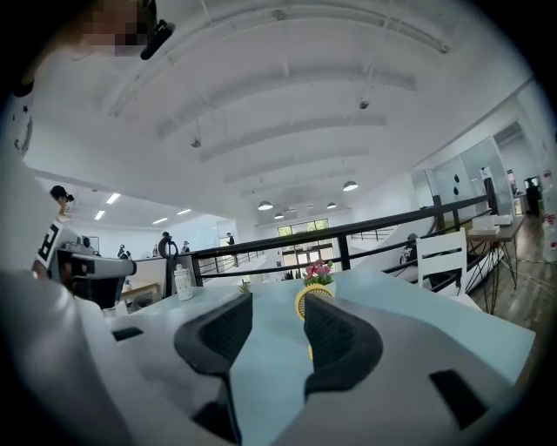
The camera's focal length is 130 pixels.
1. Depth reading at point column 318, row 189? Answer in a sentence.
The distance from the camera to point column 318, row 189 is 19.6 feet.
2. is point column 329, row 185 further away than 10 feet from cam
Yes.
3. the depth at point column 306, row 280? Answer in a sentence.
Point column 306, row 280 appears at a camera distance of 1.4 feet.
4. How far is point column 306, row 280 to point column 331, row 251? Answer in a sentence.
Between point column 306, row 280 and point column 331, row 251, the distance is 23.9 feet.
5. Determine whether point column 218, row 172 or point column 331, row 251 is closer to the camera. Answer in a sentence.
The nearer to the camera, of point column 218, row 172 and point column 331, row 251, is point column 218, row 172.
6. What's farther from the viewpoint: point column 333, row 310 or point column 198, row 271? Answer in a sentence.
Depth comparison of point column 333, row 310 and point column 198, row 271: the farther is point column 198, row 271.
